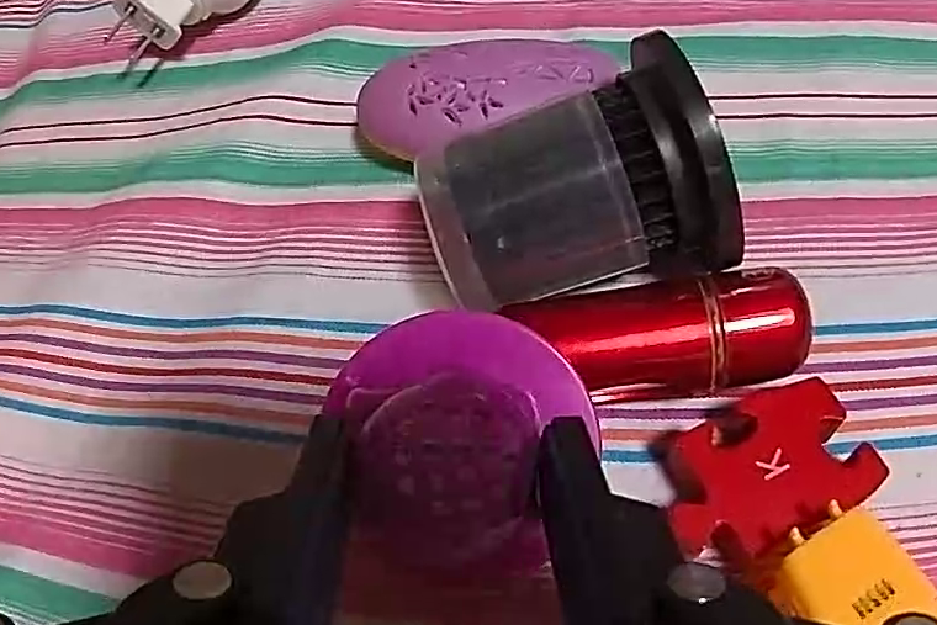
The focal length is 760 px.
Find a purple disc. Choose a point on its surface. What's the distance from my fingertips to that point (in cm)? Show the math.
Where the fingertips would meet: pixel (452, 445), depth ≈ 12.9 cm
Purple disc: pixel (432, 95), depth ≈ 20.2 cm
Forward = object depth − fingertip depth = 20.2 − 12.9 = 7.3 cm
Right of the fingertips ≈ -0.5 cm
Down from the fingertips ≈ -7.5 cm
Total distance = √(forward² + right² + down²) = √(7.3² + (-0.5)² + (-7.5)²) = 10.5 cm
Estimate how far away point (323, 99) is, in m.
0.240
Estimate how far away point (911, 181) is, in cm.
18.8
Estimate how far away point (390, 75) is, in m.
0.211
